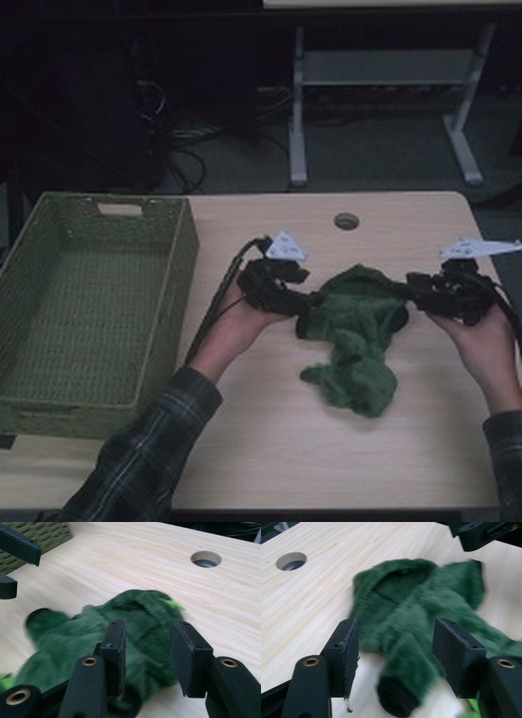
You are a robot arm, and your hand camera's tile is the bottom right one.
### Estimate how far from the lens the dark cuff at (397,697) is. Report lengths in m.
It's about 0.144m away.

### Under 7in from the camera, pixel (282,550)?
nope

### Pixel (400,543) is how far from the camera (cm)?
The camera is 32.6cm from pixel (400,543).

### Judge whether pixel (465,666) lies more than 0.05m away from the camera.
yep

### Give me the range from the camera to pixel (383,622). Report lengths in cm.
18.6cm from the camera.

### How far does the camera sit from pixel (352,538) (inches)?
That's 13.0in.

